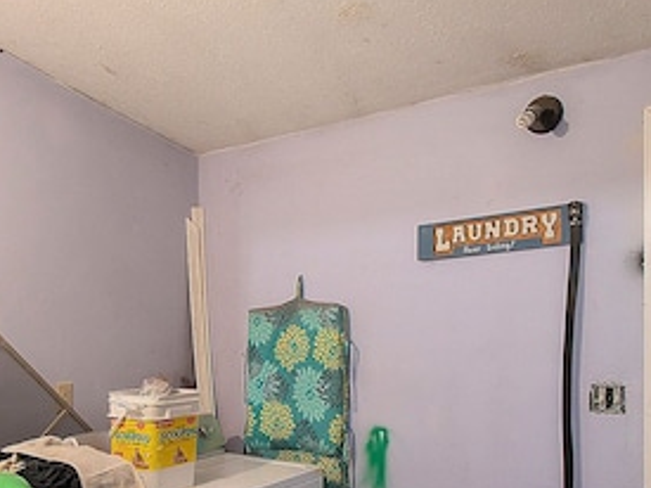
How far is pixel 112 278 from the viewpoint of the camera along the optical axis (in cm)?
279

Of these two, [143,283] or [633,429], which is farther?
[143,283]

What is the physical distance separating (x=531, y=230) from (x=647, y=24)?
27.6 inches

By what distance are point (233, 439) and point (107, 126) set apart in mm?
1496

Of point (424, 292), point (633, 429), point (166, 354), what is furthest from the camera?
point (166, 354)

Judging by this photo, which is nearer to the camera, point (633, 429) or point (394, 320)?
point (633, 429)

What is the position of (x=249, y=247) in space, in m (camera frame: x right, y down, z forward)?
(-0.35, 0.04, 3.04)

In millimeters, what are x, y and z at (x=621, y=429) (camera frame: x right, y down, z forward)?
(983, 622, 2055)

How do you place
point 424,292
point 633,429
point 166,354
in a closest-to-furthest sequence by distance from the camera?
point 633,429 < point 424,292 < point 166,354

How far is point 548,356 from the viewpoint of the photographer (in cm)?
222

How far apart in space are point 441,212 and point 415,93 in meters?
0.46

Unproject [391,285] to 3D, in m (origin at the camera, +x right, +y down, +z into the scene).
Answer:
(0.27, 0.18, 2.61)

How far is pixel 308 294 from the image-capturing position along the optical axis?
2.83 meters

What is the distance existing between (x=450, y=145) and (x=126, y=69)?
1.26m

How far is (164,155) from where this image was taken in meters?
3.11

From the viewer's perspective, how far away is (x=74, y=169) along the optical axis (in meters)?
2.71

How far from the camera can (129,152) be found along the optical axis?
2.94m

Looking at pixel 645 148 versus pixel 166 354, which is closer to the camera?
pixel 645 148

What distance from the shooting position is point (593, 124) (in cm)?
224

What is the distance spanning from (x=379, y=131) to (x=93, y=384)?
1.58 meters

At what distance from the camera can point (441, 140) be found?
8.39ft

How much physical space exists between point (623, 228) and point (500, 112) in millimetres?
619

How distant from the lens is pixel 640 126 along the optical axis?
216 cm
